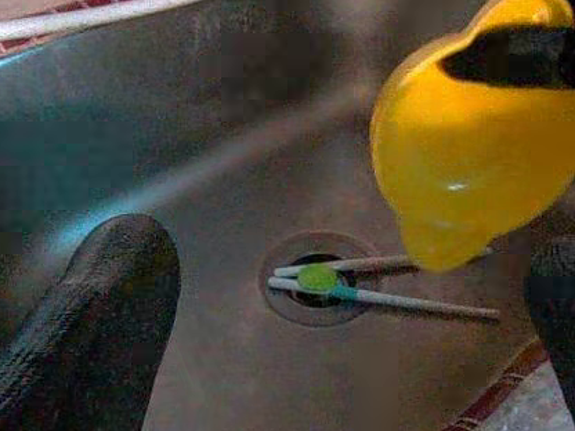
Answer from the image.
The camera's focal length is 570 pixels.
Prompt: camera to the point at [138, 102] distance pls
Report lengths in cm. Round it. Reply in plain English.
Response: The point at [138, 102] sits 39 cm from the camera.

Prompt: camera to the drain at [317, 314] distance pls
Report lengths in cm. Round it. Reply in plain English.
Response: The drain at [317, 314] sits 37 cm from the camera.

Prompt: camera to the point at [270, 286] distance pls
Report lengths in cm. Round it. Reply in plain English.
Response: The point at [270, 286] sits 39 cm from the camera.

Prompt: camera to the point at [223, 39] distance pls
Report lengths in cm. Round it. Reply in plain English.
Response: The point at [223, 39] sits 41 cm from the camera.

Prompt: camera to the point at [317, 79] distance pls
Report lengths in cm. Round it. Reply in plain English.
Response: The point at [317, 79] sits 49 cm from the camera.

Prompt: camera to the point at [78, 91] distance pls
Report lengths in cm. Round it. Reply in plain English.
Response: The point at [78, 91] sits 36 cm from the camera.

